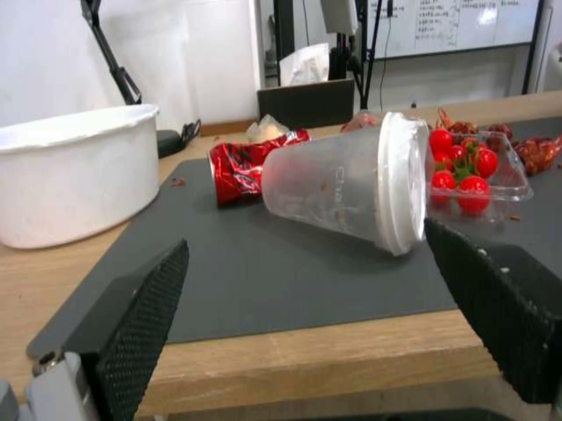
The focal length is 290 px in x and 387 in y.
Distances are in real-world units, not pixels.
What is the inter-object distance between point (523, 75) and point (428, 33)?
43.04 inches

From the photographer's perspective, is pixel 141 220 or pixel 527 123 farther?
pixel 527 123

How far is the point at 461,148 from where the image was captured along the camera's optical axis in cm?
33.3

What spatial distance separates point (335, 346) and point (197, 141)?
58.2 centimetres

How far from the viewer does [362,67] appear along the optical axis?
1.966 metres

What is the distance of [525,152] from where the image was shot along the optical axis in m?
0.334

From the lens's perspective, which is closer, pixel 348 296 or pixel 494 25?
pixel 348 296

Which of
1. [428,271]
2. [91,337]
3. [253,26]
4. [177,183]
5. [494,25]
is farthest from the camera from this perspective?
[494,25]

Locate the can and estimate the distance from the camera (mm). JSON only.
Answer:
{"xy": [243, 166], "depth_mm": 336}

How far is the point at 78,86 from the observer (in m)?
0.708

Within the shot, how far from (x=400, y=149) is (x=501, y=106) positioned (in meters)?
0.650

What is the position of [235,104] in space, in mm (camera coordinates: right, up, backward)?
(-111, 203, -706)

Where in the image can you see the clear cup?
[351,181]

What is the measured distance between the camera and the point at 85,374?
68 millimetres

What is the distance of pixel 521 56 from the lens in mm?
2546

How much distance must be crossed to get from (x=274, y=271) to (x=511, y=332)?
0.170m

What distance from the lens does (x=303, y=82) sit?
685mm

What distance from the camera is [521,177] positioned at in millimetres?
253

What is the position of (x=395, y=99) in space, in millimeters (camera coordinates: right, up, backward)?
(1079, 792, -2634)
